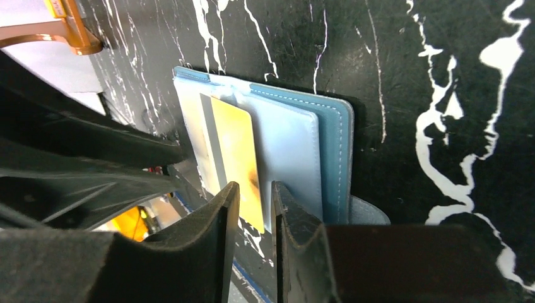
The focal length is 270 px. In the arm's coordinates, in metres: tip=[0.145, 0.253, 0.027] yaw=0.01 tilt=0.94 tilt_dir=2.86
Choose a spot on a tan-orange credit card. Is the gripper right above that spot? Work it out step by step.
Tan-orange credit card: pixel (231, 117)
Going straight down, the gripper lands at: (260, 183)
Error right in the picture ≈ -0.023 m
Error up in the picture ≈ 0.031 m
Picture right, in the arm's axes = (cos(yaw), sin(yaw)) = (cos(0.01), sin(0.01)) = (1.000, 0.010)
Picture up, in the arm's axes = (-sin(yaw), cos(yaw)) = (-0.010, 1.000)
Move = error right * picture right + error up * picture up = -0.023 * (1.000, 0.010) + 0.031 * (-0.010, 1.000) = (-0.023, 0.031) m
New position = tip + move = (0.145, 0.253) + (-0.023, 0.031) = (0.122, 0.284) m
Length of the move = sqrt((-0.023)^2 + 0.031^2) = 0.039 m
Lined up (within 0.02 m)? 0.039 >= 0.02, so no
